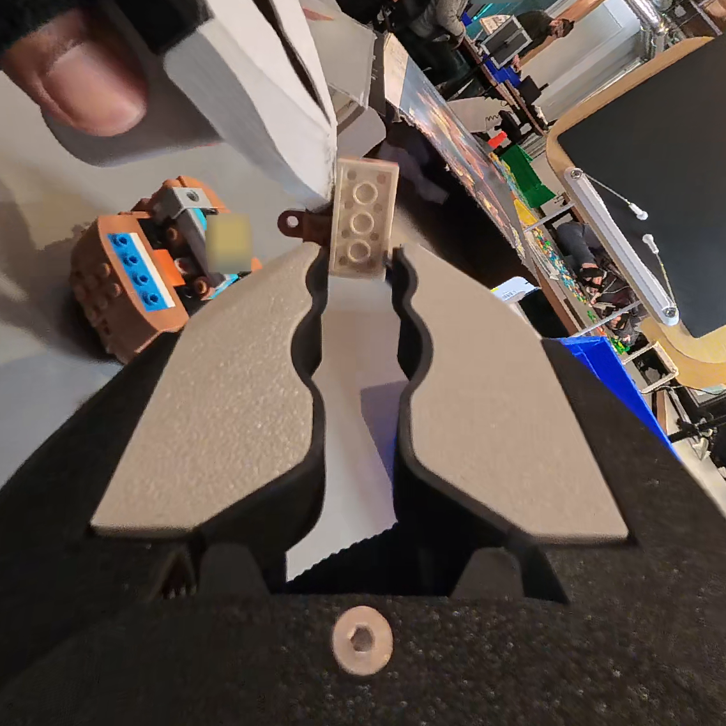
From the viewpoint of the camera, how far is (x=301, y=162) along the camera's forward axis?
119 mm

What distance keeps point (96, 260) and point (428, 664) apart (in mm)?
172

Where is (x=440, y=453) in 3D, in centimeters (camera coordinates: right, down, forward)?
(1.1, 1.2, 7.6)

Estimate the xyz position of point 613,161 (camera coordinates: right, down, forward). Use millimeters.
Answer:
(299, -242, 583)

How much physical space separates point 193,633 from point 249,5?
114mm

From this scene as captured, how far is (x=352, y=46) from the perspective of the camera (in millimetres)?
345

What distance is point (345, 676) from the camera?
2.10 inches

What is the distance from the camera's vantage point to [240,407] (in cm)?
8.1

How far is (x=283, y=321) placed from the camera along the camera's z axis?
3.85 inches

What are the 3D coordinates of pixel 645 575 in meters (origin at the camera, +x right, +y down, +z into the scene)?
(0.033, 0.024, 0.065)

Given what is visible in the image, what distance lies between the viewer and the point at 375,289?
1.329 ft

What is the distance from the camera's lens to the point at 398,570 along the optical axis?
0.514ft

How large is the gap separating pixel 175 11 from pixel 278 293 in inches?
2.20

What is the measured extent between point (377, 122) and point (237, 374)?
0.373 meters

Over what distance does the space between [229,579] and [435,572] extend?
94 mm

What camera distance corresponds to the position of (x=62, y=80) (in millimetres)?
93

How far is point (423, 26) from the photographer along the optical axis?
334.0 centimetres
